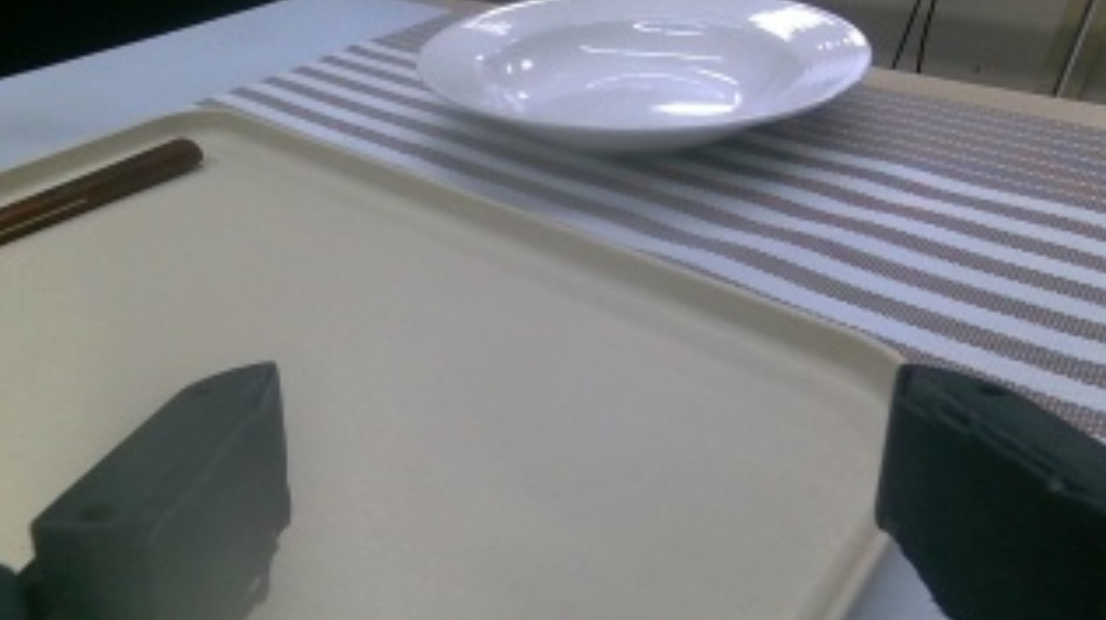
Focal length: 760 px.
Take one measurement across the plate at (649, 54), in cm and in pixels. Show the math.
Real size ≈ 19.9 cm
Edges: (418, 70), (869, 70)
Size in the image = 869 - 418 = 451 px
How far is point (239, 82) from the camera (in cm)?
46.2
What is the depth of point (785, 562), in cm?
16.8
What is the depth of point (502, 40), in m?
0.41
